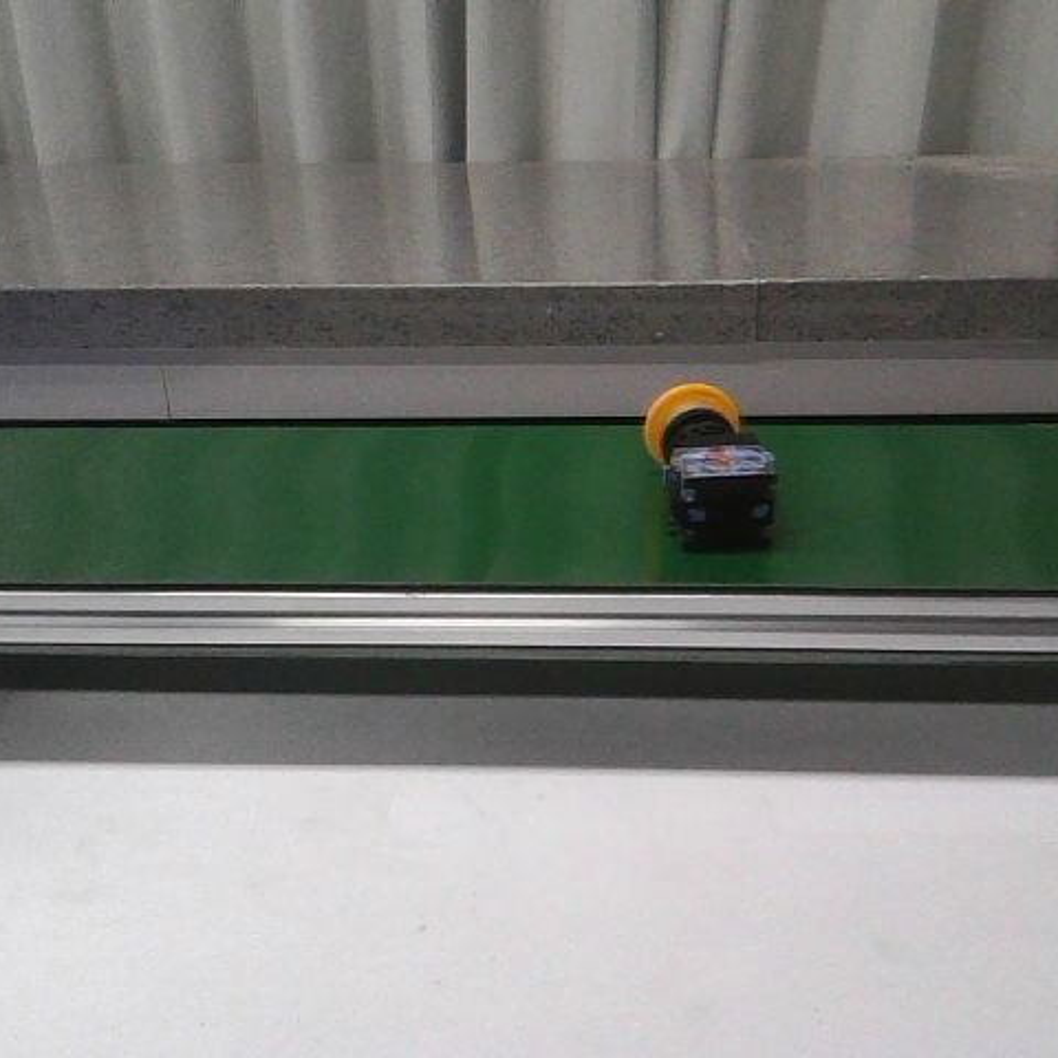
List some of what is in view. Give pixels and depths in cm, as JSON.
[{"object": "grey cabinet front panel", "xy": [854, 389], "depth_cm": 68.0}]
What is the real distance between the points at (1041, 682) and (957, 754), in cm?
6.4
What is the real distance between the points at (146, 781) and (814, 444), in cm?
29.2
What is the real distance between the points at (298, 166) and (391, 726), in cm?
102.7
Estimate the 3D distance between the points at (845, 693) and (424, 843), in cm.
17.0
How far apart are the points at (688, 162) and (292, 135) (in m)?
0.48
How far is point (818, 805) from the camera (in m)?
0.36
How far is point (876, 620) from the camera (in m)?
0.36
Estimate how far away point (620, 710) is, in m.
0.41
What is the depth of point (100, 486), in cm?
44.1
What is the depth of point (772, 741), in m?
0.39
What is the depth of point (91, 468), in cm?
46.0
